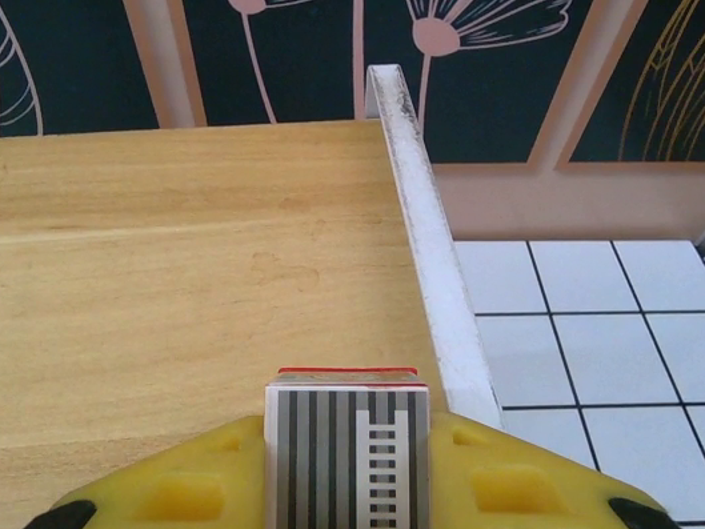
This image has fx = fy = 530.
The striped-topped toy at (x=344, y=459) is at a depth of 8 cm.
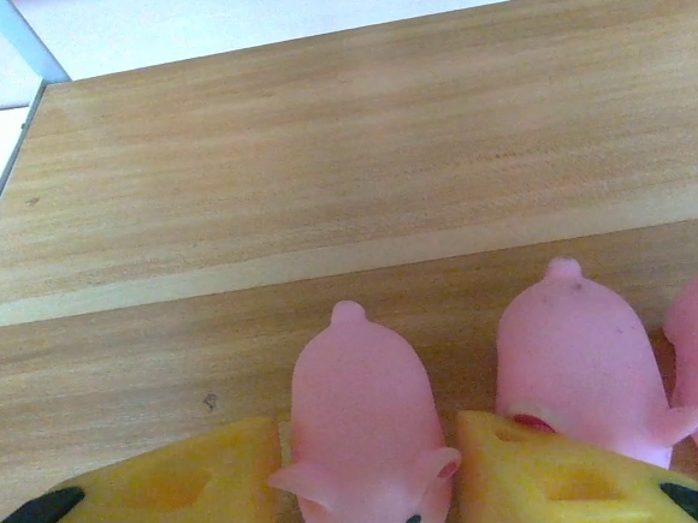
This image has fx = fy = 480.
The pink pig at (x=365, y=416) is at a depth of 8 cm.
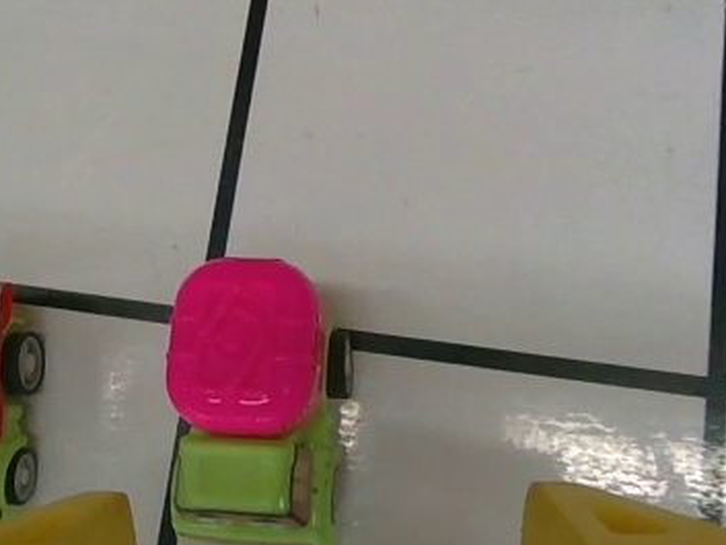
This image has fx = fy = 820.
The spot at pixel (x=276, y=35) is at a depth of 18 cm.
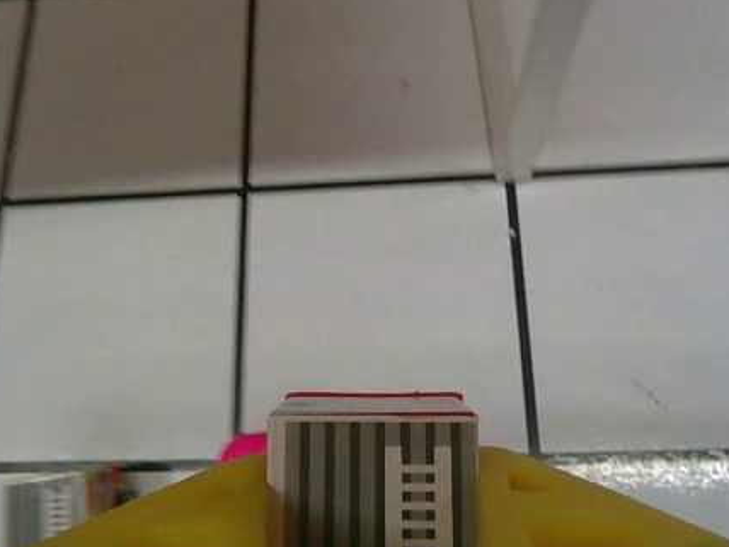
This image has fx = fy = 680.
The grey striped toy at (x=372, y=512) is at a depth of 8 cm.
